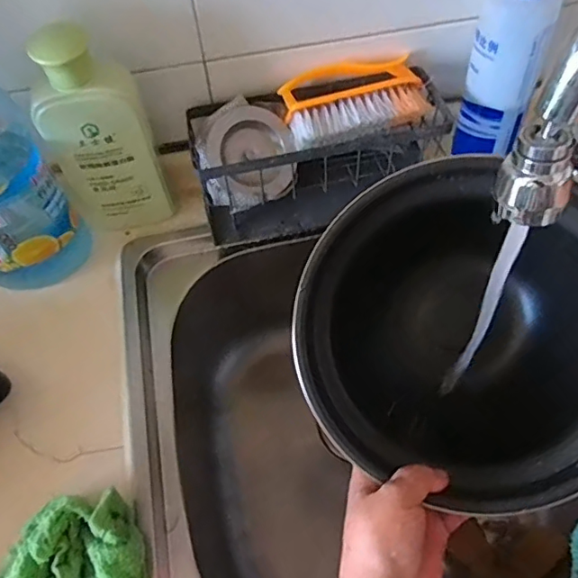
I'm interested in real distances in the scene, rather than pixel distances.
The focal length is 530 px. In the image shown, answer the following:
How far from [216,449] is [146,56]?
0.419m

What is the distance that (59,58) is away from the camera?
38.7cm

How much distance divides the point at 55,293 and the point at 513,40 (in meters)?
0.475

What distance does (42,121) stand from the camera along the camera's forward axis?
1.396ft

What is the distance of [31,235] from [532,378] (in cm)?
45.6

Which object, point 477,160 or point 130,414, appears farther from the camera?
point 130,414

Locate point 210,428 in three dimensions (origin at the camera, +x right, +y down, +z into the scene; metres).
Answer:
(-0.091, 0.163, 0.616)

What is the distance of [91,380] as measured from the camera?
0.490 m

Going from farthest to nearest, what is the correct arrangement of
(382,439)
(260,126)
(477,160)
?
(260,126) > (382,439) > (477,160)

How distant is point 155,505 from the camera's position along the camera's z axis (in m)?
0.422

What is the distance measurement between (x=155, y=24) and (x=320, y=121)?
0.166 m

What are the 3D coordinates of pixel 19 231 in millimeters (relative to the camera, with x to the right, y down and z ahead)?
(-231, -49, 455)

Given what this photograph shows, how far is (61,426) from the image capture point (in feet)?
1.512

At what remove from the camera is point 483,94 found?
478 mm

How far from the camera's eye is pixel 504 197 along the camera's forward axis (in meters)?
0.277

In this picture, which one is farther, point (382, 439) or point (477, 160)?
point (382, 439)

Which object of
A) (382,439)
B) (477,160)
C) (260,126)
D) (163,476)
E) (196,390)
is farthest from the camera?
(196,390)

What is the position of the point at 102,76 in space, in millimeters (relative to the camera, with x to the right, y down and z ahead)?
(-145, -166, 413)

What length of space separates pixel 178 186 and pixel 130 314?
150 millimetres

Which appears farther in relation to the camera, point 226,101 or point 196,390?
point 196,390

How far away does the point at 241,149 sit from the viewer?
0.498 meters

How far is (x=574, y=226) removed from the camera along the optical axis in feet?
1.173

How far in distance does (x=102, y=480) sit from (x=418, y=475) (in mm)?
244
